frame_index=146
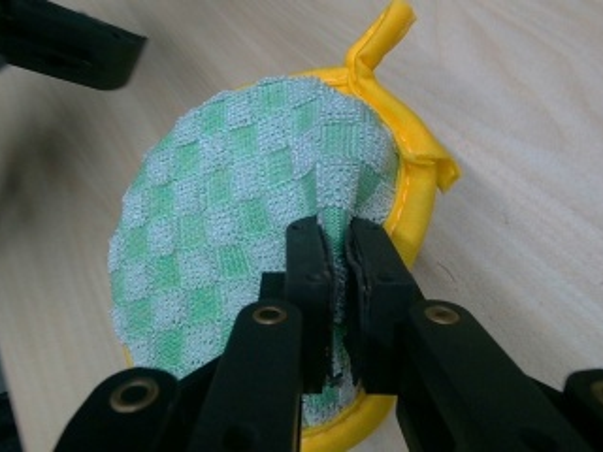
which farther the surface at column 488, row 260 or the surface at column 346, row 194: the surface at column 488, row 260
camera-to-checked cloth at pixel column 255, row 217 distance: 4.3 in
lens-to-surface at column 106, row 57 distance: 5.4 in
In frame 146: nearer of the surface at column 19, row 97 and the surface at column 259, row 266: the surface at column 259, row 266
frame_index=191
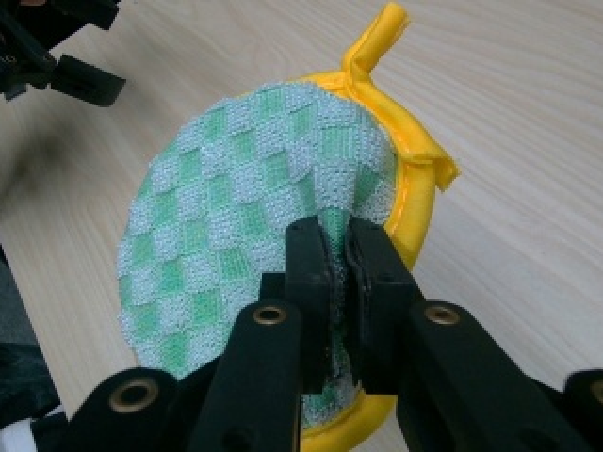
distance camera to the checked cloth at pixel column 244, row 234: 4.3 in
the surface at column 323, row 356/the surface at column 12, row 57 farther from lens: the surface at column 12, row 57
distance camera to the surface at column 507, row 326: 8.0 in
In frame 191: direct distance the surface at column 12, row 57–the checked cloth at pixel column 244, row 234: 8.2 in
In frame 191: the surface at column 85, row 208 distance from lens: 11.8 in
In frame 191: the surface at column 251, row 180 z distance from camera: 4.5 in
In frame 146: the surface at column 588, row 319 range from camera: 5.0 in
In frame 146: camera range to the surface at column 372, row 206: 4.1 in
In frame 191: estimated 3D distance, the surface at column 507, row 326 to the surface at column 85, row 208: 11.3 in
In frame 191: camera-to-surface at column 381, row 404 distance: 3.5 in
